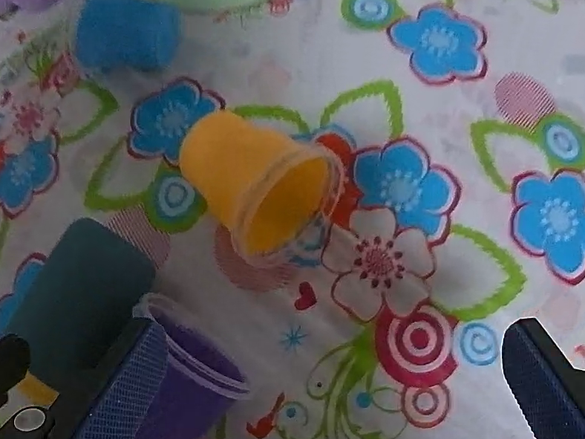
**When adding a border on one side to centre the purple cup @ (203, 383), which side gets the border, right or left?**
left

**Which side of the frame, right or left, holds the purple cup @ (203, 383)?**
left

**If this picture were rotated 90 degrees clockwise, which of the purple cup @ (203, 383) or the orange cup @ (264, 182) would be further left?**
the purple cup

